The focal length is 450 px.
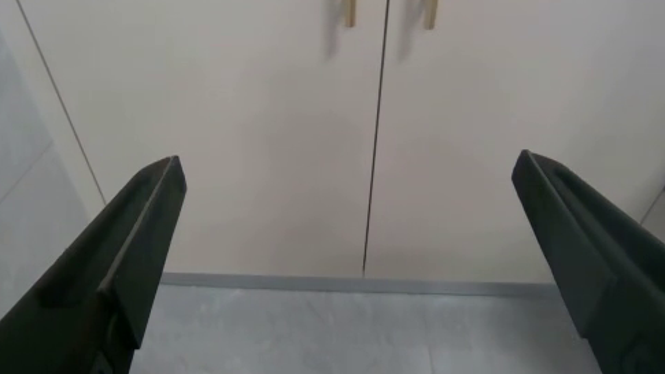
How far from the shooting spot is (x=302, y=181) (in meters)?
0.631

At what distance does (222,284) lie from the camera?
2.855ft

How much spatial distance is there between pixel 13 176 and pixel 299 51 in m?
0.382

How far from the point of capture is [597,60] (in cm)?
50.1

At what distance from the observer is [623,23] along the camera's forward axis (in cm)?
47.1

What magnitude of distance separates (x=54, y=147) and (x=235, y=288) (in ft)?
1.390

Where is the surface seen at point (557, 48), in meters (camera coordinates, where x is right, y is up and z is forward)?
(0.248, 0.153, 0.493)

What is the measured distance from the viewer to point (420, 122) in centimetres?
56.1

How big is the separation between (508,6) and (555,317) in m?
0.633

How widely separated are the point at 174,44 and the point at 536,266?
0.643 m

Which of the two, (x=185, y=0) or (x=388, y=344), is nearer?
(x=185, y=0)

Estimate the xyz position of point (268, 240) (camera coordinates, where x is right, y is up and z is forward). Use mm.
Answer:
(-106, -87, 715)

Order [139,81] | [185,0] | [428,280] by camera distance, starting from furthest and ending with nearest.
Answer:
[428,280], [139,81], [185,0]

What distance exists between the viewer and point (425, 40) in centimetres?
49.1

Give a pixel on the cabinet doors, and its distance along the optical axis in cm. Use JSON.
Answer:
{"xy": [224, 143], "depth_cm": 59.1}

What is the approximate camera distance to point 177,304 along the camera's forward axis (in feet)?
2.780

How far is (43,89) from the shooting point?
543 millimetres

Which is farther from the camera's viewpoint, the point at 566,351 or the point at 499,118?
the point at 566,351
